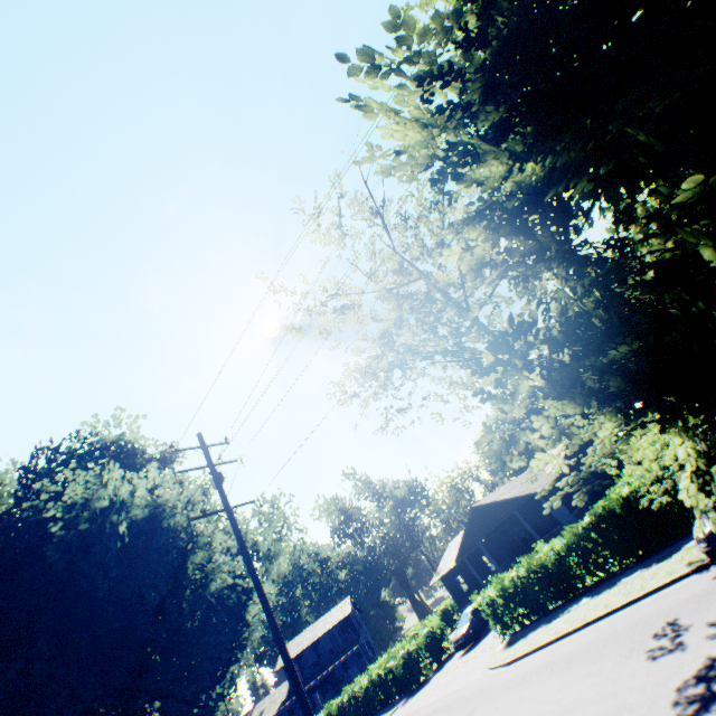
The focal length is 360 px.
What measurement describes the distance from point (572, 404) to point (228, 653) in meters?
28.3

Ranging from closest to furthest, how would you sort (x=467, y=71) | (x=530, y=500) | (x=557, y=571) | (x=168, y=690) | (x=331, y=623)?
(x=467, y=71) < (x=557, y=571) < (x=168, y=690) < (x=530, y=500) < (x=331, y=623)

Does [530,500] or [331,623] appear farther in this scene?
[331,623]

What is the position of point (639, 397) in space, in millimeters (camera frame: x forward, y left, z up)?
(2393, -1880, -265)

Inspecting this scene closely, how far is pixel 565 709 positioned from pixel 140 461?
29.9m

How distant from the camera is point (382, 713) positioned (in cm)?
2541

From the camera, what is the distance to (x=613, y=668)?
357 inches

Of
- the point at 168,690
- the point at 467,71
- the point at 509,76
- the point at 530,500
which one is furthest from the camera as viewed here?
the point at 530,500

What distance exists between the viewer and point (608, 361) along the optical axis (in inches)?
98.1

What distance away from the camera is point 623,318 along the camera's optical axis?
270 centimetres

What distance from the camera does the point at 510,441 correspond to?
2.44 m

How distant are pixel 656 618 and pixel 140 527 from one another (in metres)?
20.6

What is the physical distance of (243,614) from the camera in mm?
27312

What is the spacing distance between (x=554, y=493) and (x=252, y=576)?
2830cm

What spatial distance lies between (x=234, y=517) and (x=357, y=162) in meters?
11.1

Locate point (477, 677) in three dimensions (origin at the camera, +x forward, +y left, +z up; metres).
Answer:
(16.78, -5.59, -14.97)

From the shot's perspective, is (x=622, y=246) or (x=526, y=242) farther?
(x=526, y=242)

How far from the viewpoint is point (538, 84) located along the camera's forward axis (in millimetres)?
2508

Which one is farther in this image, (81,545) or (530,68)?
(81,545)

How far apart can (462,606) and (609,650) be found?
33.7m

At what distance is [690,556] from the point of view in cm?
1124

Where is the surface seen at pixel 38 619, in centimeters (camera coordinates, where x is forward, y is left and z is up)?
(1544, 1377, -1126)

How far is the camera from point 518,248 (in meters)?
2.97
